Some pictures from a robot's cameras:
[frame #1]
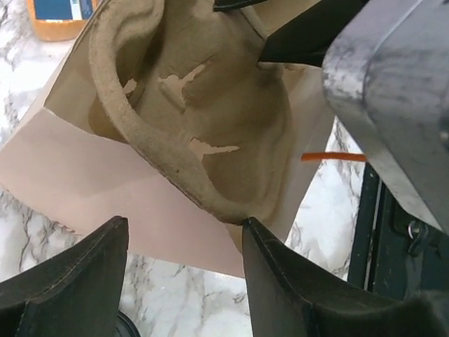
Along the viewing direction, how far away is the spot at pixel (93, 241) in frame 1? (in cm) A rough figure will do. 11cm
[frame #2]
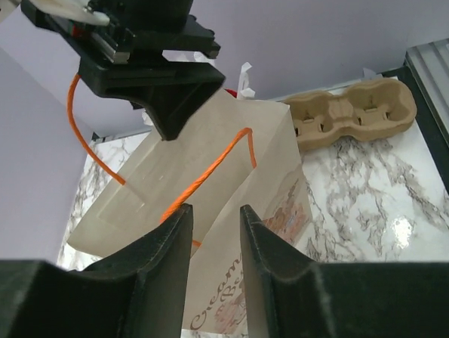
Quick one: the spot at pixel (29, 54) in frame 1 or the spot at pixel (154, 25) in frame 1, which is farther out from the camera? the spot at pixel (29, 54) in frame 1
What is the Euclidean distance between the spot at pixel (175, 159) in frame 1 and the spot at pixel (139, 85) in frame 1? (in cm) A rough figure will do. 7cm
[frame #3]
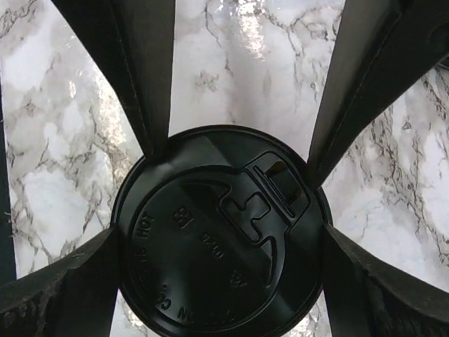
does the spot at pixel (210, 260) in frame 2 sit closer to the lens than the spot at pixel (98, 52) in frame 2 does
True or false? false
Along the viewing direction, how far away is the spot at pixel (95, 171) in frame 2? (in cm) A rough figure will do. 69cm
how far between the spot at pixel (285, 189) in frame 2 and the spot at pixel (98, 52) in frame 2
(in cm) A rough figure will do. 23cm
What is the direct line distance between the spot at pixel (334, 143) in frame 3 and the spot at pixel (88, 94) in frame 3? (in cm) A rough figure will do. 21cm
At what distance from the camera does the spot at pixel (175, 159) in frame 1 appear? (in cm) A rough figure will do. 13cm
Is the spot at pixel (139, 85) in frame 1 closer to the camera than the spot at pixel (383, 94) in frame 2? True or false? true
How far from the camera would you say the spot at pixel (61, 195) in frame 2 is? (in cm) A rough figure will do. 65cm
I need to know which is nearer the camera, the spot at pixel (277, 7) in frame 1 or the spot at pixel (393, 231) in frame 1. the spot at pixel (277, 7) in frame 1
